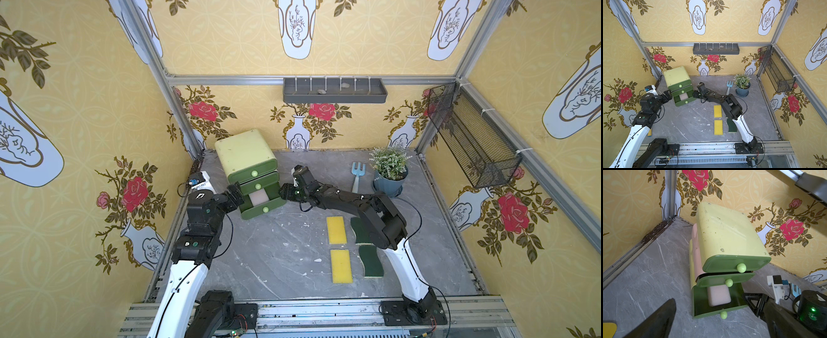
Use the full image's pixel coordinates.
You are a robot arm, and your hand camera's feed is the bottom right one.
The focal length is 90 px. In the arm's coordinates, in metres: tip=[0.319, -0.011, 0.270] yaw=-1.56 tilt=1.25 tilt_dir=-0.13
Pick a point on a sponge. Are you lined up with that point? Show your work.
Sponge: pixel (719, 296)
Where the gripper would land if it went straight down: (683, 331)
Offset right in the image ~ 0.082 m
Offset up in the image ~ 0.080 m
Image right, in the arm's axes = (cos(yaw), sin(yaw)) = (cos(-1.56), sin(-1.56)) = (0.011, -1.000)
Image up, in the arm's axes = (-sin(yaw), cos(yaw)) = (1.000, 0.011)
Move = offset right * image right + offset up * image up = 0.082 * (0.011, -1.000) + 0.080 * (1.000, 0.011) = (0.081, -0.081) m
New position = tip + move = (0.319, -0.011) + (0.081, -0.081) = (0.400, -0.092) m
Distance to move = sqrt(0.081**2 + (-0.081)**2) = 0.115 m
Lined up (within 0.02 m)? 0.115 >= 0.02, so no
